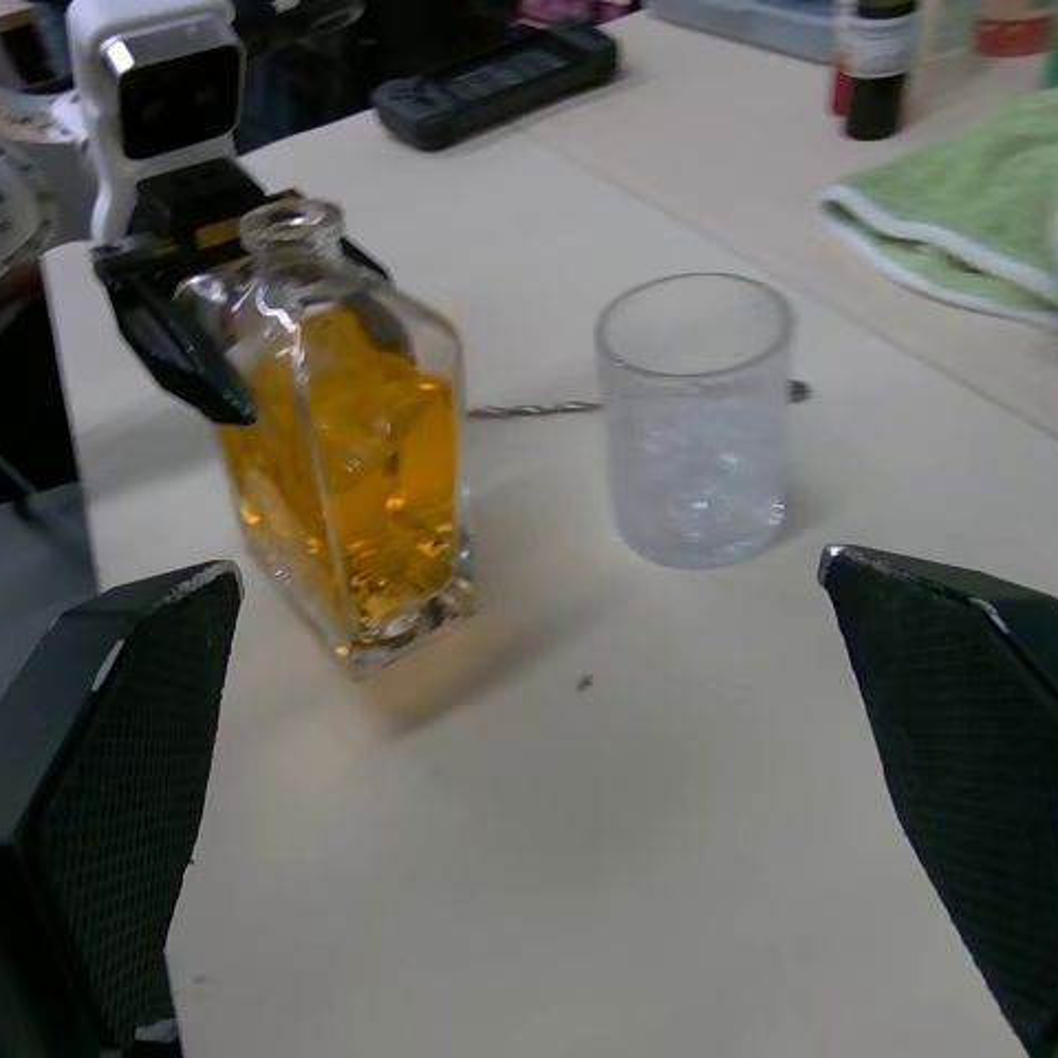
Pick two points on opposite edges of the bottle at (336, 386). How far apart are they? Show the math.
Physical size ≈ 15.6 cm
Endpoints: (287, 201), (407, 646)
Apparent size = √((407 - 287)² + (646 - 201)²) = 461 px
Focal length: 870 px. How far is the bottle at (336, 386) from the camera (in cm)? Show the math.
Distance = focal length × physical size / apparent size = 870 × 15.6 / 461 = 29.4 cm
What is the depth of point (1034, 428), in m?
0.363
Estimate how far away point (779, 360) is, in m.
0.285
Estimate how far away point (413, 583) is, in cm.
29.8
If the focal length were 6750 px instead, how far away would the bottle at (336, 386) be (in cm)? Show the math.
Distance = focal length × physical size / apparent size = 6750 × 15.6 / 461 = 228.4 cm
